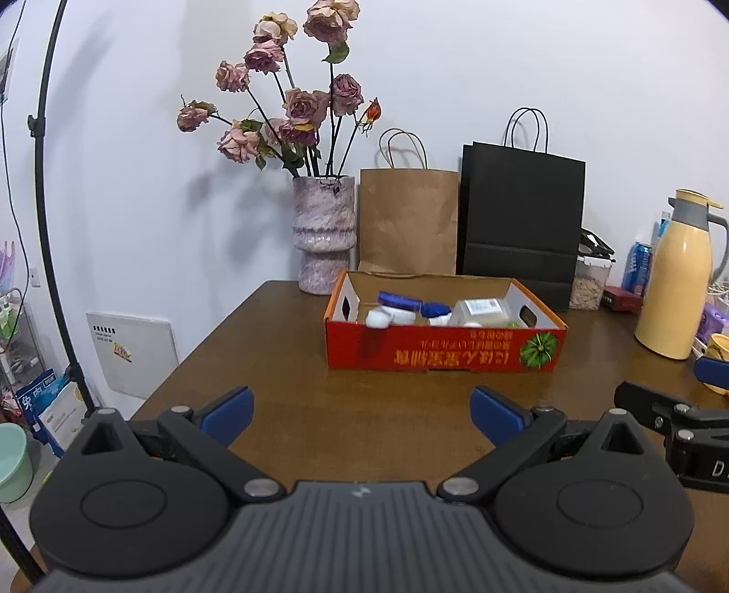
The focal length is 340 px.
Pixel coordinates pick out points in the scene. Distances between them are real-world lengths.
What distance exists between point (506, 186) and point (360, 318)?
0.38 meters

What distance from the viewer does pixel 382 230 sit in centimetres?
68.9

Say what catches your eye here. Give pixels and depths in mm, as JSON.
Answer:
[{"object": "red cardboard box", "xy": [444, 354], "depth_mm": 420}, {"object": "black paper bag", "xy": [522, 215], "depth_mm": 596}, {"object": "small blue cap", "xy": [435, 310], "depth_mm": 589}, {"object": "white label", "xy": [479, 310], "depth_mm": 476}, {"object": "brown paper bag", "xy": [408, 219], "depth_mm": 666}]

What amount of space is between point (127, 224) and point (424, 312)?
0.85 metres

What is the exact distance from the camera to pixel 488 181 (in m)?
0.59

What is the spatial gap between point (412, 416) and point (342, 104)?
477 mm

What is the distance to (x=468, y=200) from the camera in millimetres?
603

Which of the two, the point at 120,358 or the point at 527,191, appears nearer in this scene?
the point at 527,191

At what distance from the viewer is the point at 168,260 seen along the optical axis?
82.4cm

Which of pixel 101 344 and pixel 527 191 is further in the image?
pixel 101 344

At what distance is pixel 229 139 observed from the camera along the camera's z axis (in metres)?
0.49

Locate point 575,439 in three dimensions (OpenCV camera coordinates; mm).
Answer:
(63, 40, 81)

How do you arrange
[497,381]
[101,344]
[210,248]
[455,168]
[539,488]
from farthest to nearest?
[101,344] > [210,248] > [455,168] > [497,381] > [539,488]

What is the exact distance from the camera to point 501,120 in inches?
24.60

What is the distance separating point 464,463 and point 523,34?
0.86 meters

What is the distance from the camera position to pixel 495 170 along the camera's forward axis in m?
0.58

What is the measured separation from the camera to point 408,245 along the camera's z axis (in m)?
0.68

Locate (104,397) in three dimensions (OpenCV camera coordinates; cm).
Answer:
(-106.5, 38.4, 106.5)
